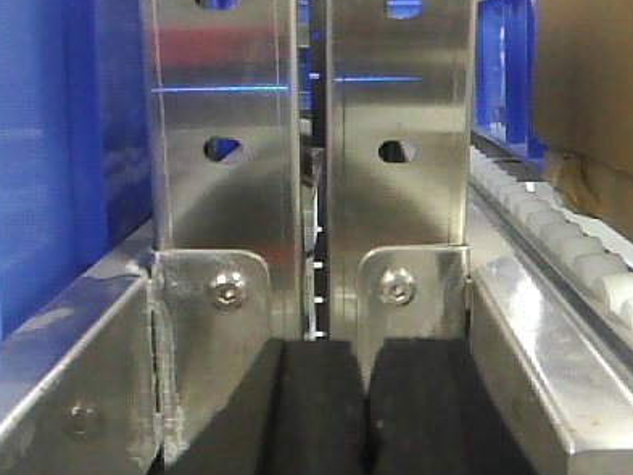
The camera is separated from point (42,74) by 10.2 inches.
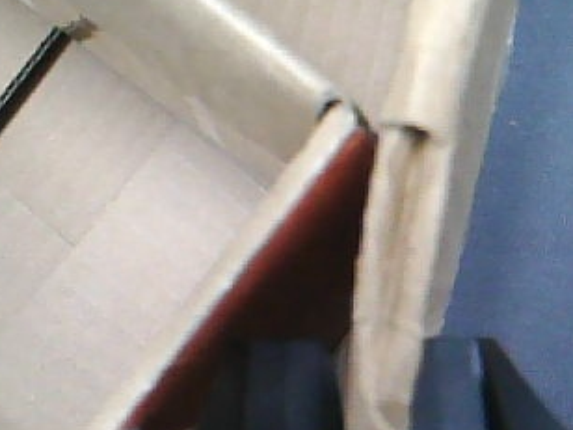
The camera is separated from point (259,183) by 12.0 inches.
